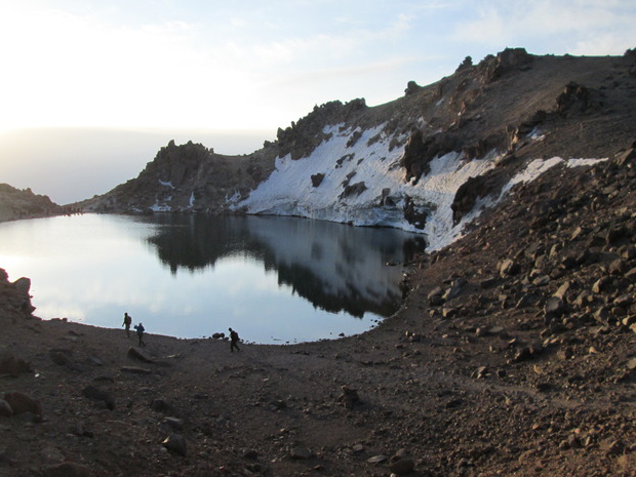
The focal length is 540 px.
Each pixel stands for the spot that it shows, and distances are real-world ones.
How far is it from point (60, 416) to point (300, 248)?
52.3m

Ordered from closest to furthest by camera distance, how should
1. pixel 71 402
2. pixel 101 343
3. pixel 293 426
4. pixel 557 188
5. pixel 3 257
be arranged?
pixel 71 402 → pixel 293 426 → pixel 101 343 → pixel 557 188 → pixel 3 257

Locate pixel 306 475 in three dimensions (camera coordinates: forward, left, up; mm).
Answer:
(13956, 301, -6026)

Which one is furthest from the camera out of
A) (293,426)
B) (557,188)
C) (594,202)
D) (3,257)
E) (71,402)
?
(3,257)

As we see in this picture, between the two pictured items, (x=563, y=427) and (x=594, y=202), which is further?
(x=594, y=202)

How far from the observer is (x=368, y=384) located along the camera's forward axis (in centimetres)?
2061

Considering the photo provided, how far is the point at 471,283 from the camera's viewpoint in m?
32.1

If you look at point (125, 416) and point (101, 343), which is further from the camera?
point (101, 343)

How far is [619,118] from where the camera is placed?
154ft

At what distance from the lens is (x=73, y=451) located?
10417 mm

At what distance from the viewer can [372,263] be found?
52258 mm

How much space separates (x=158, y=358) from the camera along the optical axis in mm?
22817

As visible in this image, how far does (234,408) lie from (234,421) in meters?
0.98

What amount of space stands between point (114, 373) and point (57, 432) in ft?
26.1

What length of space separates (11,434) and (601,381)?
1593 cm

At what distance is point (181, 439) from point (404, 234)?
2321 inches

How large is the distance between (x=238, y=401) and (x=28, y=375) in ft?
22.0

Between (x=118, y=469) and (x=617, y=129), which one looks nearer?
(x=118, y=469)

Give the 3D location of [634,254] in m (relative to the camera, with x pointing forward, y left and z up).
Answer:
(22.93, -13.39, -0.69)

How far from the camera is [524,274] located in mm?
29565

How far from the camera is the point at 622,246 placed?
24.6m

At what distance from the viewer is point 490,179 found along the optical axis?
165ft

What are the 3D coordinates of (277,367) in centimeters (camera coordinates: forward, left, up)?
(2304, 172, -546)
